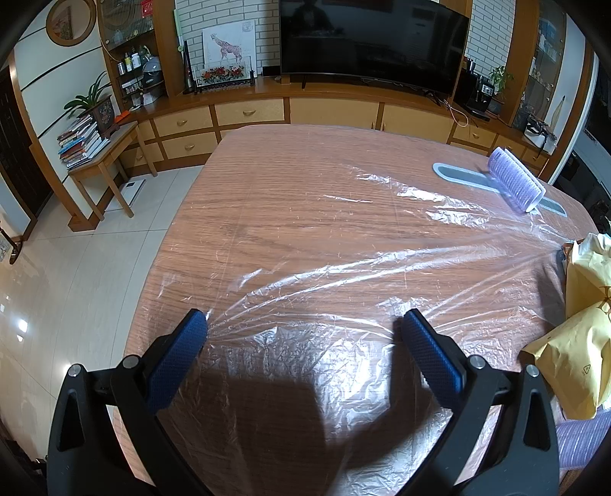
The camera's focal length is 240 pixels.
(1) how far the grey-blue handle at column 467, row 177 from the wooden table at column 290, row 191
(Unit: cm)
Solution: 18.6
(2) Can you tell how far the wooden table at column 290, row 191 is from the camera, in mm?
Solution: 169
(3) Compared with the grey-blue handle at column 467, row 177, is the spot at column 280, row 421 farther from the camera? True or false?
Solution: False
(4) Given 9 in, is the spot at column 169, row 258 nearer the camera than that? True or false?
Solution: True
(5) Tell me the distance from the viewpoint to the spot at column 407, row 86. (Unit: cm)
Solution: 126.5
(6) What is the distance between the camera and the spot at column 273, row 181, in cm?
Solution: 17.5
